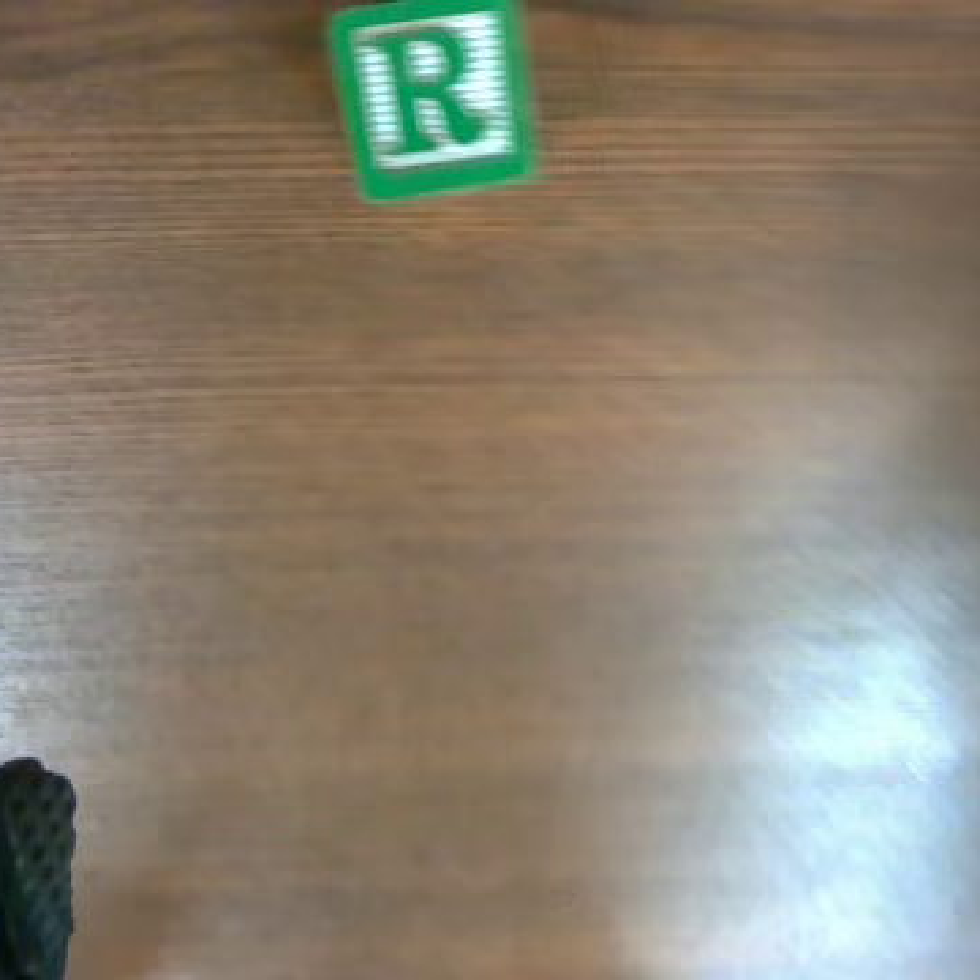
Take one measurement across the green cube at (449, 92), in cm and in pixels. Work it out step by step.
Physical span ≈ 3.7 cm
Endpoints: (344, 110), (529, 79)
Span in pixels = √((529 − 344)² + (110 − 79)²) = 188 px
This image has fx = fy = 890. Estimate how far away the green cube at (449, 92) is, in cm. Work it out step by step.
Distance = focal length × physical span ÷ span in pixels = 890 × 3.7 ÷ 188 = 17.5 cm
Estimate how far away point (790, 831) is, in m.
0.256
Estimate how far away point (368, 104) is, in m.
0.166
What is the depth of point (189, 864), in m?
0.248
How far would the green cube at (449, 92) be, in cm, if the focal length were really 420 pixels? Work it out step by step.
Distance = focal length × physical span ÷ span in pixels = 420 × 3.7 ÷ 188 = 8.3 cm
